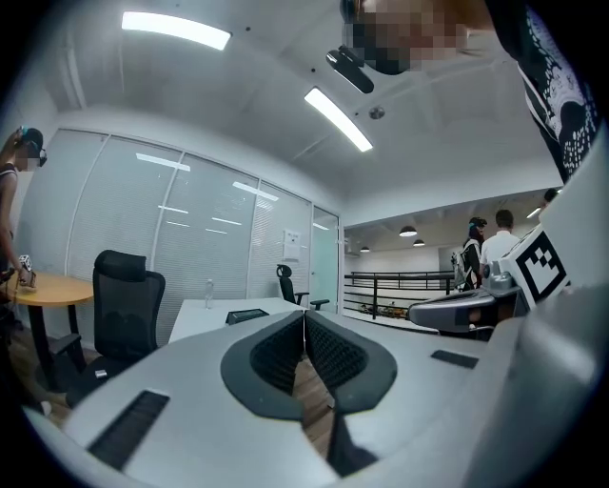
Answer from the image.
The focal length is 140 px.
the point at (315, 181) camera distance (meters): 2.8
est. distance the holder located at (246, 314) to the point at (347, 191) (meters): 3.4
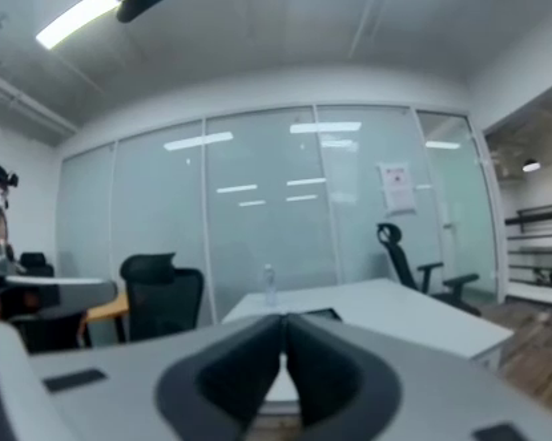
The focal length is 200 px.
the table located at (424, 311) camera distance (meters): 0.6
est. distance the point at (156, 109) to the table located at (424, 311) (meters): 2.8
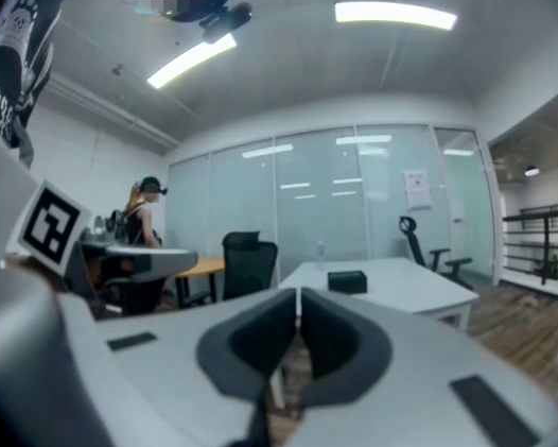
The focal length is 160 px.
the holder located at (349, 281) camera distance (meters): 0.7
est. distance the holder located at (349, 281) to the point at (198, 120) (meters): 3.4
